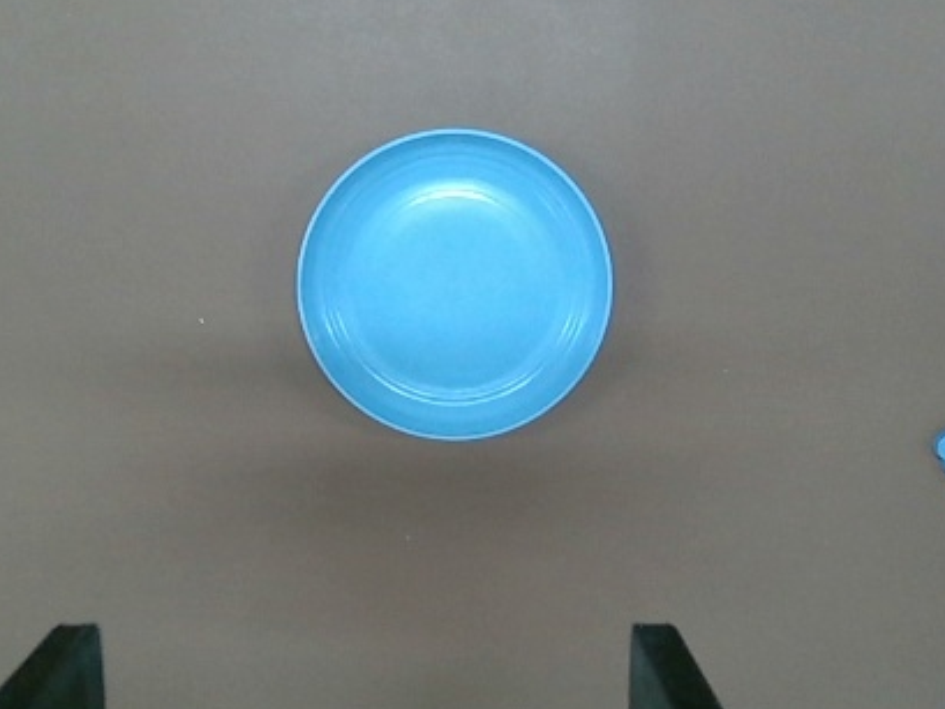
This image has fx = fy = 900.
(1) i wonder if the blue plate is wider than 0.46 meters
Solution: No
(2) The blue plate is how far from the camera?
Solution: Depth: 0.577 meters.
